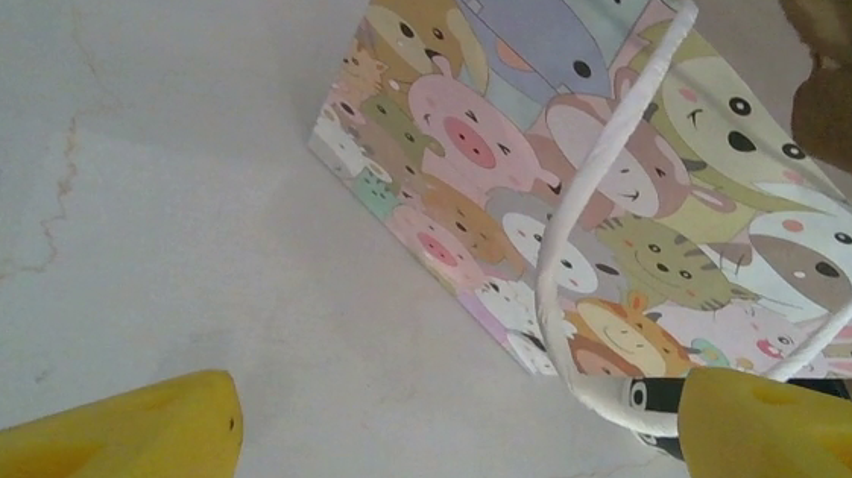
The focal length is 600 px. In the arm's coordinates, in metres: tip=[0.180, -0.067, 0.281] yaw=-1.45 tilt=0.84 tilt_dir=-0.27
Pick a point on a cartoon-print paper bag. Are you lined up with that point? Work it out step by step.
Cartoon-print paper bag: pixel (512, 25)
Spot straight below the gripper: (270, 375)
Error right in the image ≈ 0.040 m
Error up in the image ≈ 0.103 m
Image right, in the arm's axes = (cos(yaw), sin(yaw)) = (cos(-1.45), sin(-1.45)) = (0.121, -0.993)
Image up, in the arm's axes = (-sin(yaw), cos(yaw)) = (0.993, 0.121)
Move = error right * image right + error up * image up = 0.040 * (0.121, -0.993) + 0.103 * (0.993, 0.121) = (0.107, -0.027) m
New position = tip + move = (0.180, -0.067) + (0.107, -0.027) = (0.287, -0.094) m
Length of the move = sqrt(0.107^2 + (-0.027)^2) = 0.110 m
Lined up (within 0.02 m)? 0.110 >= 0.02, so no
